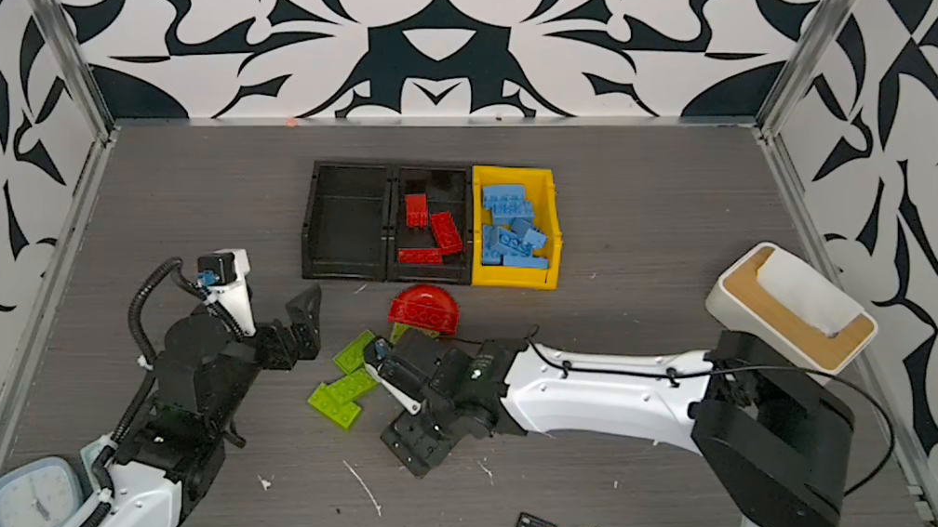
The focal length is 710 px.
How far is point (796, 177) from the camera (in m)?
1.24
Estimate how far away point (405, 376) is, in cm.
70.2
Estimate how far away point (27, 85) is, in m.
1.06
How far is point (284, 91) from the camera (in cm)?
123.5
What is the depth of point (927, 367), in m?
0.92
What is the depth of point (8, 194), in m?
1.01
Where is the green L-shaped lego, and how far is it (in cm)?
(340, 400), 89.2 cm
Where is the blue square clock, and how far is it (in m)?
(26, 499), 0.809 m
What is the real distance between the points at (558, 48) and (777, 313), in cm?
52.9
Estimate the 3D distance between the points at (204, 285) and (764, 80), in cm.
102.1
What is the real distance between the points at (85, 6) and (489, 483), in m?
0.90
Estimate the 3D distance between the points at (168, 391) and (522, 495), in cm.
45.2
